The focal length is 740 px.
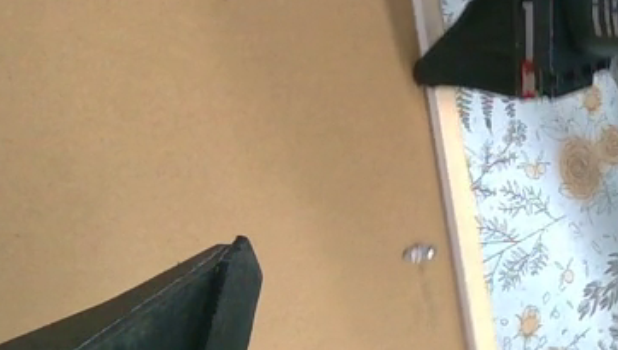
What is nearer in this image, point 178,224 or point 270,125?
point 178,224

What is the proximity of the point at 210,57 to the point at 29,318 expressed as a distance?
0.14m

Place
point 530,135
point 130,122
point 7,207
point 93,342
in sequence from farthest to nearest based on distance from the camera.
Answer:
point 530,135 → point 130,122 → point 7,207 → point 93,342

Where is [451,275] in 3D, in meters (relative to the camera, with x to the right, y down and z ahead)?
(0.086, 0.061, 0.437)

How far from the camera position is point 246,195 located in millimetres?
386

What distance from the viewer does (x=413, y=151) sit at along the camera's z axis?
17.15 inches

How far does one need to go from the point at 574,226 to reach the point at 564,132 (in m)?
0.07

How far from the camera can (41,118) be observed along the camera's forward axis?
0.35m

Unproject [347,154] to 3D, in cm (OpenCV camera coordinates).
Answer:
(2.3, -1.2, 41.6)

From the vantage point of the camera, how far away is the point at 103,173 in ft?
1.17

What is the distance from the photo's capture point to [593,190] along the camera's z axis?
19.65 inches

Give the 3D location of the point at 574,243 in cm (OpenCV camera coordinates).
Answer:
(18.3, 4.8, 48.5)

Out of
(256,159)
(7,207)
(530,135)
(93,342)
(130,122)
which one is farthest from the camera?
(530,135)

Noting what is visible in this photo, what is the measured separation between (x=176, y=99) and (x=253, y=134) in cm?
4.1

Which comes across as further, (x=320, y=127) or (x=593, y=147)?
(x=593, y=147)

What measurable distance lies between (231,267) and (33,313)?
0.739 ft

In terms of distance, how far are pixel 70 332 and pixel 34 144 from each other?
26.0 cm

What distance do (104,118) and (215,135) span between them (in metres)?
0.05

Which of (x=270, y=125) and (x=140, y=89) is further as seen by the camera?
(x=270, y=125)

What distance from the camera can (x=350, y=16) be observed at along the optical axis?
1.400 ft

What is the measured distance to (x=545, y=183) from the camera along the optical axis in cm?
48.0

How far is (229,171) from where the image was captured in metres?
0.39

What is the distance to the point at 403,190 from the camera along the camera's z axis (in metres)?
0.43
